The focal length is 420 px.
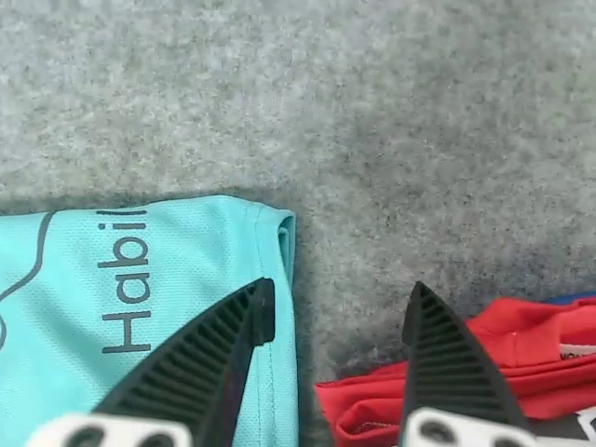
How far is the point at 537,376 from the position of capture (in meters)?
0.141

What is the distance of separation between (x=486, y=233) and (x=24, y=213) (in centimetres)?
19.6

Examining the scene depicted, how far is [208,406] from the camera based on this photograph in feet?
0.271

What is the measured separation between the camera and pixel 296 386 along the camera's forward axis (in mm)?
188

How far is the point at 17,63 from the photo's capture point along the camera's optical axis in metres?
0.169

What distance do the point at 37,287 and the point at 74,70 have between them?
0.088 m

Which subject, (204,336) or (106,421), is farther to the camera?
(204,336)

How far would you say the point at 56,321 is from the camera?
0.165m

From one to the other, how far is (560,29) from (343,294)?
0.471ft

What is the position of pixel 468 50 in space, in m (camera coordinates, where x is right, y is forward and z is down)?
(0.067, 0.174, -0.071)

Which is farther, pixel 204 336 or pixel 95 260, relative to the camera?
pixel 95 260

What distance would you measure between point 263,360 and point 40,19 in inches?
6.41

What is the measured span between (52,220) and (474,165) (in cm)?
17.4

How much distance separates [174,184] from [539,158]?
0.155 metres

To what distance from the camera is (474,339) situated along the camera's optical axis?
0.330 ft

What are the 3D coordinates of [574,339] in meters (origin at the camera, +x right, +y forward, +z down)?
(0.095, 0.149, 0.041)

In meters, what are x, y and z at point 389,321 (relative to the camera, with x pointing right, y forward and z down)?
(0.037, 0.186, 0.043)

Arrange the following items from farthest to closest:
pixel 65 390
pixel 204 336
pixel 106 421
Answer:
pixel 65 390, pixel 204 336, pixel 106 421

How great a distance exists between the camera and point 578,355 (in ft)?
0.477

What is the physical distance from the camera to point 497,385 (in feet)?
0.284

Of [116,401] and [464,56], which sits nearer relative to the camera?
[116,401]

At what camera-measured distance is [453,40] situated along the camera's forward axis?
0.173 metres

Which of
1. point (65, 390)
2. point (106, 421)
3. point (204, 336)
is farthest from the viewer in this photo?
point (65, 390)
